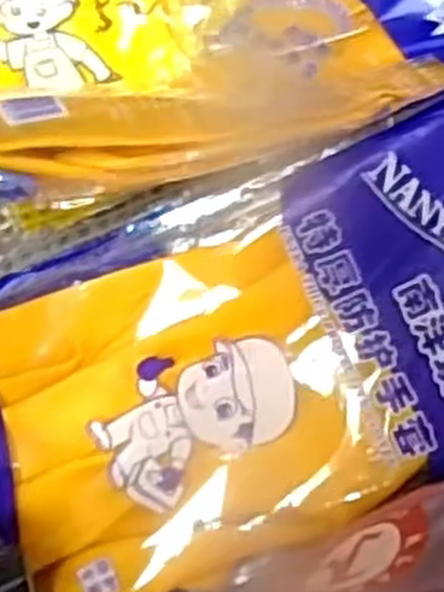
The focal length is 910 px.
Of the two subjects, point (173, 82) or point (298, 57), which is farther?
point (173, 82)

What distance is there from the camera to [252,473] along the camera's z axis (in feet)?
1.229

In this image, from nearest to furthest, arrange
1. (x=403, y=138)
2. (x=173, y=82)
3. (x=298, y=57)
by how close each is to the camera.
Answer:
(x=403, y=138), (x=298, y=57), (x=173, y=82)

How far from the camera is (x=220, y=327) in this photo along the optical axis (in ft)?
1.230

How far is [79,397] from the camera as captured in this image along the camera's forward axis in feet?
1.256

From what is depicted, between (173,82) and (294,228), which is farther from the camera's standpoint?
(173,82)

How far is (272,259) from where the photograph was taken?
0.367 meters

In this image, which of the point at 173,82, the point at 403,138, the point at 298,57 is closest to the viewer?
the point at 403,138

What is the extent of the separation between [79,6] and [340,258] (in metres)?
0.181

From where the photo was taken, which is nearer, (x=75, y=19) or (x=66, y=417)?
(x=66, y=417)

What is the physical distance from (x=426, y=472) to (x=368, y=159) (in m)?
0.126

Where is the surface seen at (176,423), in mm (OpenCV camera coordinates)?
(-17, 51, 377)

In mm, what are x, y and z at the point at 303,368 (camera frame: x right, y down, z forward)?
(33, 29, 371)

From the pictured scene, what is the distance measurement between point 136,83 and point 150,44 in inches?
0.81

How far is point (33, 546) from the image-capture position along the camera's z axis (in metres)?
0.384

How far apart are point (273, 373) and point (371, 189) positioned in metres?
0.084

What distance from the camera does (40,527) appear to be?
0.384 metres

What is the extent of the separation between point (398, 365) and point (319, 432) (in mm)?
42

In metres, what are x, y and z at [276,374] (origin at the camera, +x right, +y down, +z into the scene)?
(0.023, 0.031, 0.372)

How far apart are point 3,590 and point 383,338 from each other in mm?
165

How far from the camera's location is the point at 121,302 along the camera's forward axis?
0.382 metres

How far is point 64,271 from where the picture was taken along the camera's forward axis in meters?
0.387

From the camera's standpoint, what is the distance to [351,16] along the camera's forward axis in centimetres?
40.1
